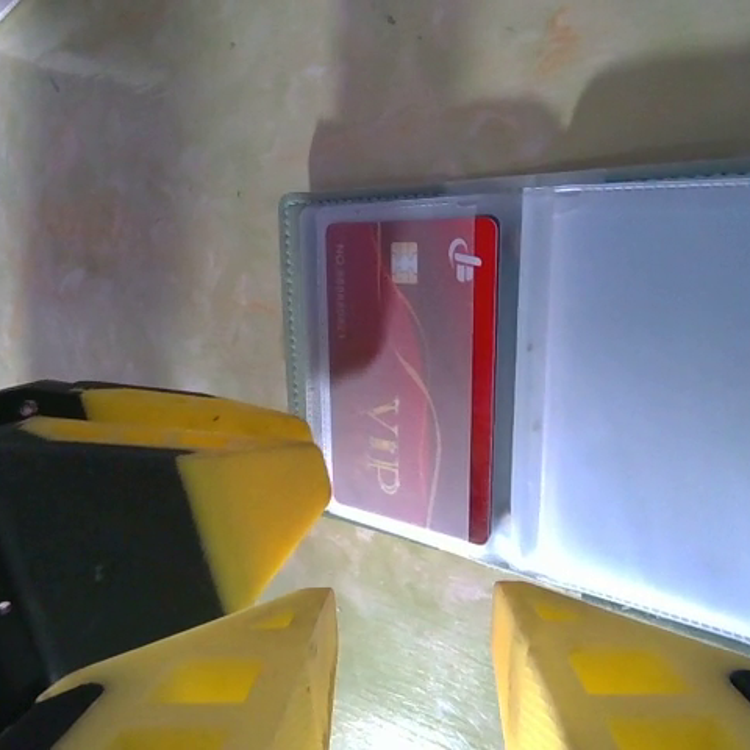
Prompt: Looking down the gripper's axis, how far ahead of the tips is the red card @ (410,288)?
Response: ~3 inches

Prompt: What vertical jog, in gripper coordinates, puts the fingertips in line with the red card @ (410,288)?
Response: 1 inch up

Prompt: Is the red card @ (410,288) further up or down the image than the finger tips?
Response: up

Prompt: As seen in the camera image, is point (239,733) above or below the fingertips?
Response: below

